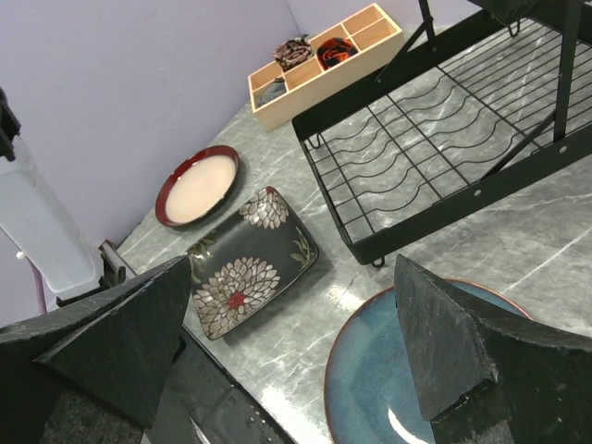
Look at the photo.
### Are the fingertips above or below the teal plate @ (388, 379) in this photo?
above

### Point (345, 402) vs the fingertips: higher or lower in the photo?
lower

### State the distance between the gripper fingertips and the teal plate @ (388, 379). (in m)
0.275 meters

